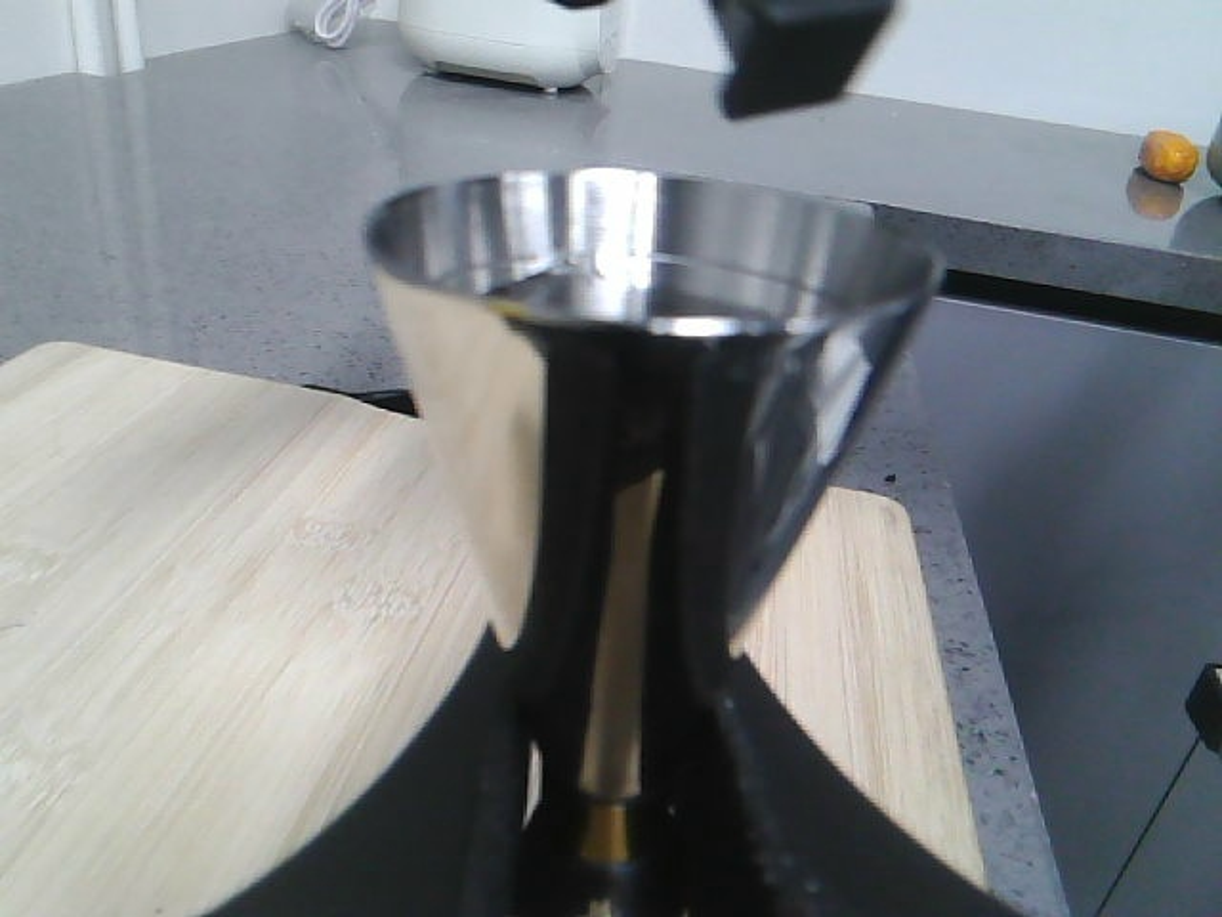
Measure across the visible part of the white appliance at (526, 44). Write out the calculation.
Actual size ≈ 20.7 cm
Edge pixels: (407, 44), (617, 44)
Size in the image = 617 − 407 = 210 px
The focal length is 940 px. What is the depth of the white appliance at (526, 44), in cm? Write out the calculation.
Distance from the camera = focal length × actual size ÷ size in the image = 940 × 20.7 ÷ 210 = 92.7 cm
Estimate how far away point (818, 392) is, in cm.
6.8
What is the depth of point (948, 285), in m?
0.710
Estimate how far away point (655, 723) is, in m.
0.082
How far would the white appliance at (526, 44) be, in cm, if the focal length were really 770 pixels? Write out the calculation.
Distance from the camera = focal length × actual size ÷ size in the image = 770 × 20.7 ÷ 210 = 75.9 cm
